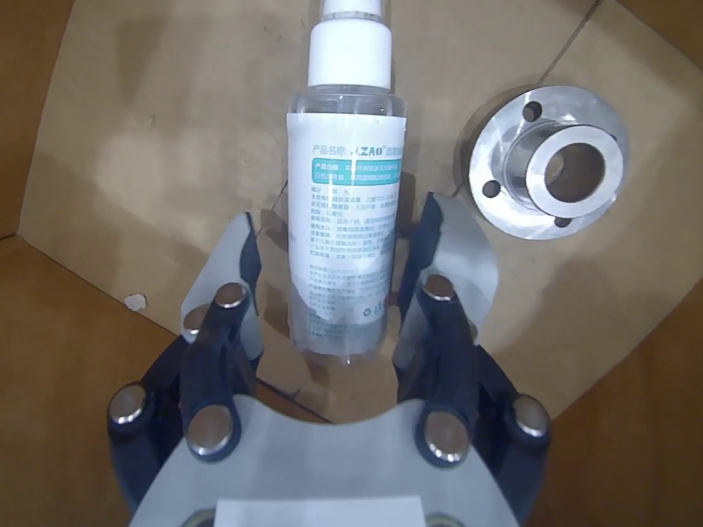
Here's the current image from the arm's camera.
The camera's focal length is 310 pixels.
Would turning the camera right reduce the error in centring the round metal flange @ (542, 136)?
Answer: Yes
If the spray bottle @ (345, 127) slid steadily leftward across the picture while the round metal flange stayed put, would their side-to-side gap shrink at first?
Answer: No
